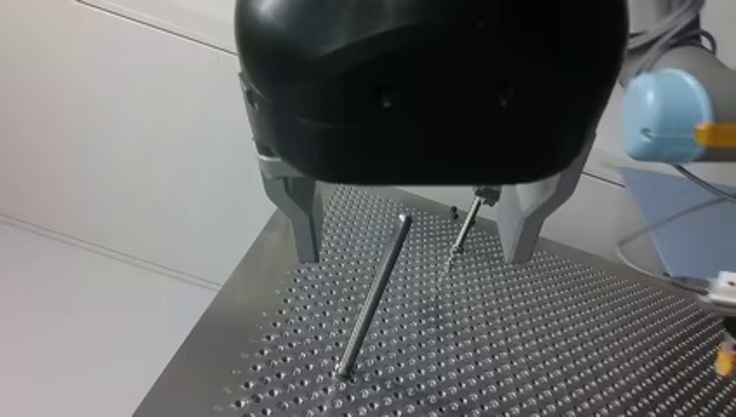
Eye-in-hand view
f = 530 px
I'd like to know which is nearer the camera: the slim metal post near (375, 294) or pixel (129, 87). the slim metal post near (375, 294)
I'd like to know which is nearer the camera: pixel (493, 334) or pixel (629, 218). pixel (493, 334)
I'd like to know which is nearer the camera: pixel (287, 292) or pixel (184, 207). pixel (287, 292)
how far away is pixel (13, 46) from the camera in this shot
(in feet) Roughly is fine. about 4 feet
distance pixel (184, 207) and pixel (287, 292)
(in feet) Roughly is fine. about 3 feet
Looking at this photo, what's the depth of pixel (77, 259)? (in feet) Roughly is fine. about 5 feet
